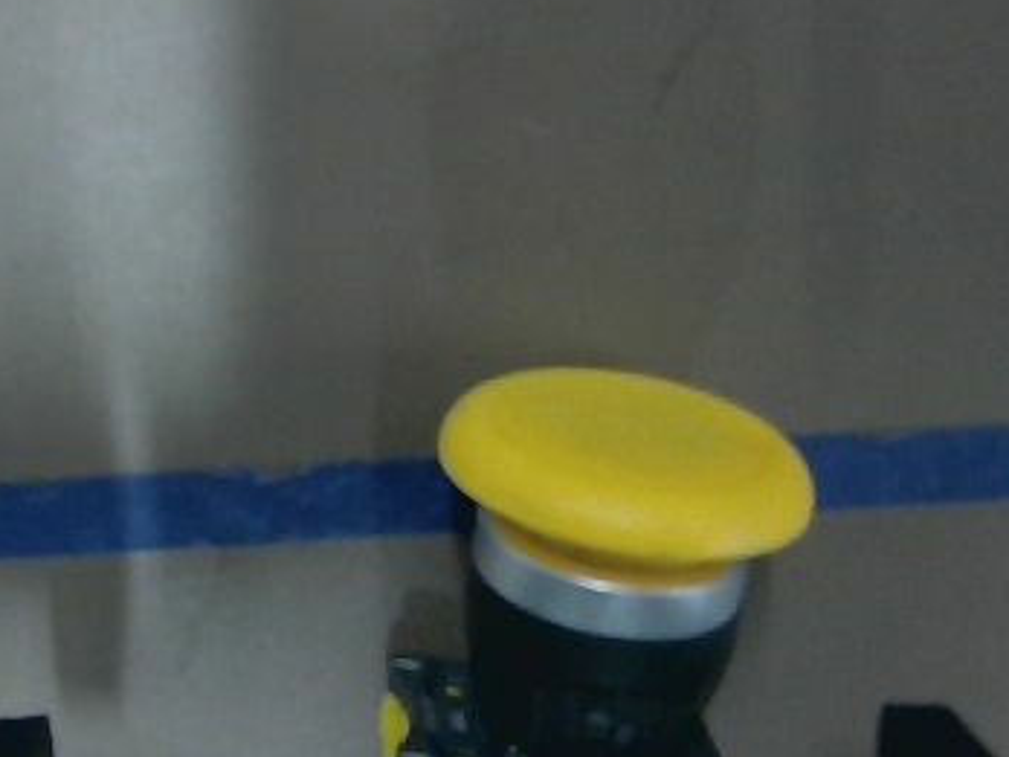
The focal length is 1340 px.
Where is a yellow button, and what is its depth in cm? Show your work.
Location: (627, 471)
Edge pixels: (442, 428), (810, 510)
Size in pixels = √((810 - 442)² + (510 - 428)²) = 377 px
Real size ≈ 3.9 cm
Distance = focal length × real size / size in pixels = 1340 × 3.9 / 377 = 13.9 cm
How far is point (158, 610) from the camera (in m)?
0.165
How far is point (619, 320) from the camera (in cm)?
16.0
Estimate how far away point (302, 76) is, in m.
0.153
